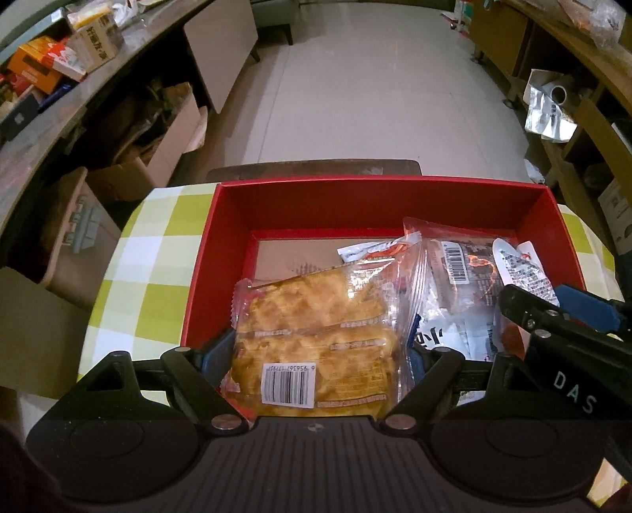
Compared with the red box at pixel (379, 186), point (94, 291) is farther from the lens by 0.123 metres.
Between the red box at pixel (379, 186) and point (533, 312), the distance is 0.142 metres.
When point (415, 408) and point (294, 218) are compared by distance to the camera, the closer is point (415, 408).
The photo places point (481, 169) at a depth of 0.636 metres.
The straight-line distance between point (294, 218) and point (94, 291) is 0.318 metres.
